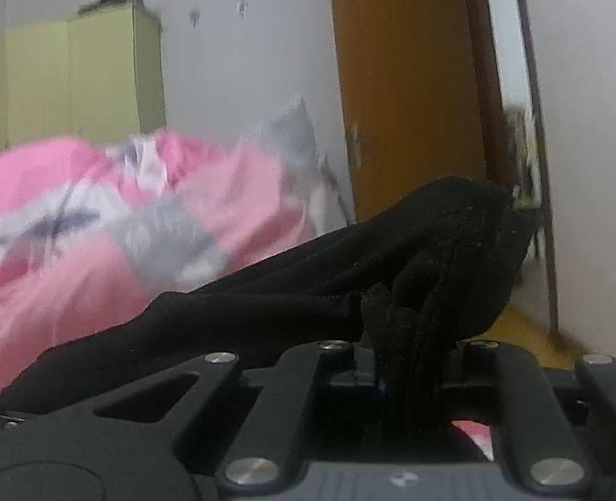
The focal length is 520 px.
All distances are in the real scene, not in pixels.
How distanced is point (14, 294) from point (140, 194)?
26.0cm

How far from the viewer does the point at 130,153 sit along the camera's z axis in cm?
97.3

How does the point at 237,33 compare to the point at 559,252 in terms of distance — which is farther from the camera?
the point at 237,33

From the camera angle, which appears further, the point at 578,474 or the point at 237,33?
the point at 237,33

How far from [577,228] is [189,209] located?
1.21 meters

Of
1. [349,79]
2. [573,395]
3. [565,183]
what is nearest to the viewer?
[573,395]

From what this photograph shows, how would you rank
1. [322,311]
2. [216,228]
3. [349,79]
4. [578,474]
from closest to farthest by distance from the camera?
1. [578,474]
2. [322,311]
3. [216,228]
4. [349,79]

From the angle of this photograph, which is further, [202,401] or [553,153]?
[553,153]

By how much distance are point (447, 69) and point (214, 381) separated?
260.9 cm

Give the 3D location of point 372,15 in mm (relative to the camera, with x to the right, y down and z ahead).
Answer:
(275, -1097, 2249)

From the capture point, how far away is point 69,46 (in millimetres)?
2253

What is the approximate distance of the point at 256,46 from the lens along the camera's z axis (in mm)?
2622

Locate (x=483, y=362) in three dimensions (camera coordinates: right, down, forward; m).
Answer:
(0.032, 0.022, 0.092)

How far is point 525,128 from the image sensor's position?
5.711 ft

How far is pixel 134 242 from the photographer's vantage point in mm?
704

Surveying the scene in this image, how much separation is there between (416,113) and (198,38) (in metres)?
1.26

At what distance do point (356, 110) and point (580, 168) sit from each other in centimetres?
116.7

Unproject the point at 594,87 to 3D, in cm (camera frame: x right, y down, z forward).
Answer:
(75.6, -43.3, 118.6)

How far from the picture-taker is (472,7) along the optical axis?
2.40 metres

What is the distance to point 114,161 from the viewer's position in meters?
0.95

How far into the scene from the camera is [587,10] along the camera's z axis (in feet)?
3.71

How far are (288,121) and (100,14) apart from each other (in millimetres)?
1828

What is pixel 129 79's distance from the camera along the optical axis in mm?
2308
